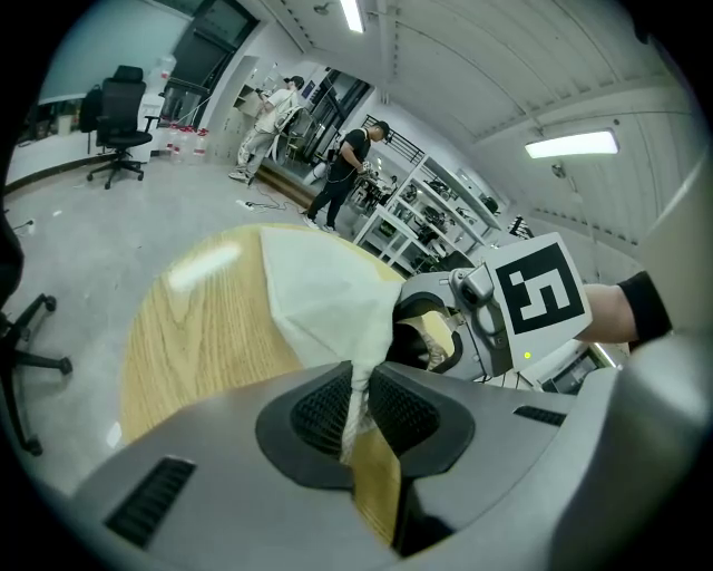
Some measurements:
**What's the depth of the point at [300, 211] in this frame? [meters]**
2.546 m

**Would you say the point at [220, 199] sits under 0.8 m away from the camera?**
no

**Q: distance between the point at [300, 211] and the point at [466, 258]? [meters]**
2.659 m

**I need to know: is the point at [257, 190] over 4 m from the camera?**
no

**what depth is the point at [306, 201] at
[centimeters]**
279.9 cm

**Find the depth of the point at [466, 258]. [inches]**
86.3 in

